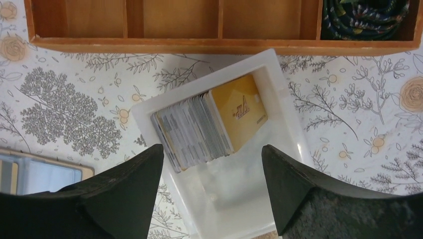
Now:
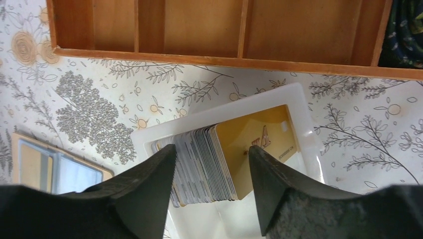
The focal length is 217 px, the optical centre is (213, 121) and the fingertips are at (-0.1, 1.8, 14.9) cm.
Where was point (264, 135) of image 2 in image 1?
[244, 103]
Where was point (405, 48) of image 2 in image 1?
[335, 26]
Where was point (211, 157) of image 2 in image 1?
[207, 119]
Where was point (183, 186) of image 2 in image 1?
[183, 150]
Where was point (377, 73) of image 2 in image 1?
[321, 45]
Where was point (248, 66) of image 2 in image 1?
[227, 46]
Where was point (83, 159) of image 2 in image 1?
[56, 160]
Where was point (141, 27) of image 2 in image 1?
[128, 15]
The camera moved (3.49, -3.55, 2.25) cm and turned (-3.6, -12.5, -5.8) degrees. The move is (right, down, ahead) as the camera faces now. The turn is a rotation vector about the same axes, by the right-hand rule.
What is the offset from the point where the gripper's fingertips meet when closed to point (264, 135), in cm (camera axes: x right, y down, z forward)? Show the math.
In image 1: (244, 103)
Lens distortion: small
Without the rotation = (244, 103) rotated by (3.6, 12.5, 5.8) degrees = (298, 94)
Parallax in y = 94 − 135 = -41 px
Pixels from centre = 94 − 121 = -27 px
Depth = (focal length × move down − pixels from centre × move ahead) / parallax = (217 × (-3.55) − (-27) × 2.25) / (-41) = (-770.35 − (-60.75)) / (-41) = -709.6 / (-41) = 17.3 cm
Right of the camera = (x − centre x) × depth / focal length = (264 − 213) × 17.3 / 217 = 4.1 cm
Down from the camera = (y − centre y) × depth / focal length = (135 − 121) × 17.3 / 217 = 1.1 cm
From the fingertips = (right, down, depth) − fingertips = (4.1, 1.1, 17.3) − (-0.1, 1.8, 14.9) = (4.2, -0.7, 2.4) cm
Would the fingertips close on that exact spot? no
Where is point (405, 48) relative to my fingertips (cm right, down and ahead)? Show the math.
In image 1: (335, 26)
Lens distortion: small
Without the rotation = (335, 26) rotated by (3.6, 12.5, 5.8) degrees = (426, 9)
Parallax in y = 9 − 48 = -39 px
Pixels from centre = 9 − 121 = -112 px
Depth = (focal length × move down − pixels from centre × move ahead) / parallax = (217 × (-3.55) − (-112) × 2.25) / (-39) = (-770.35 − (-252)) / (-39) = -518.35 / (-39) = 13.3 cm
Right of the camera ≈ 11.9 cm
Down from the camera ≈ -4.6 cm
From the fingertips = (right, down, depth) − fingertips = (11.9, -4.6, 13.3) − (-0.1, 1.8, 14.9) = (12.0, -6.4, -1.6) cm
Would the fingertips close on that exact spot? no
